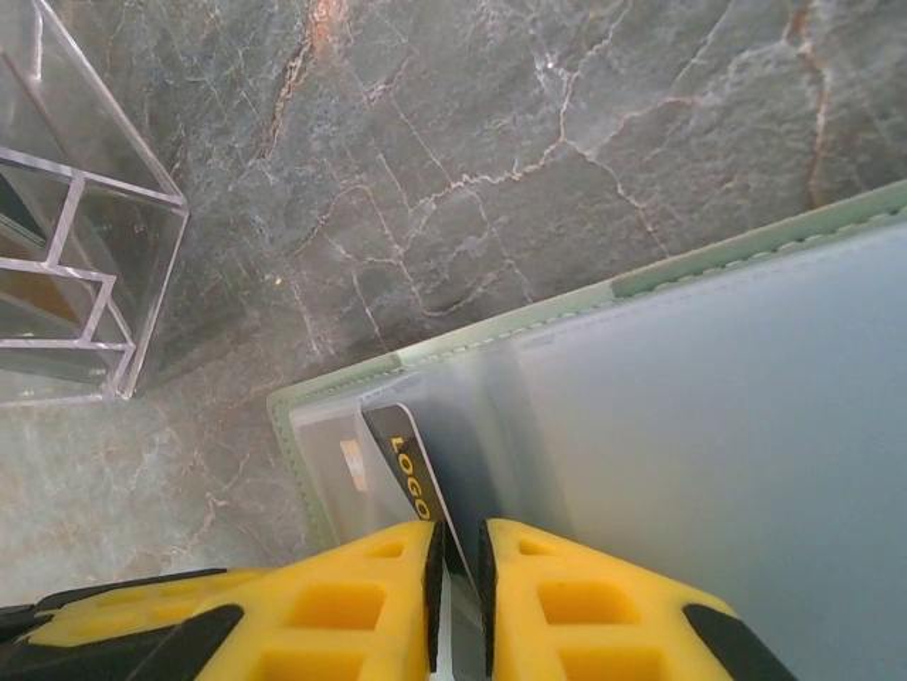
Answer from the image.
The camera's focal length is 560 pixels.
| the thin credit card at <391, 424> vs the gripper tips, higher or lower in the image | Higher |
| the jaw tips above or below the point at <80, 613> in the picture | Above |
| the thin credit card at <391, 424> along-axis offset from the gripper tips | 2.0 cm |
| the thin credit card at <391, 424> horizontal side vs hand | Left |
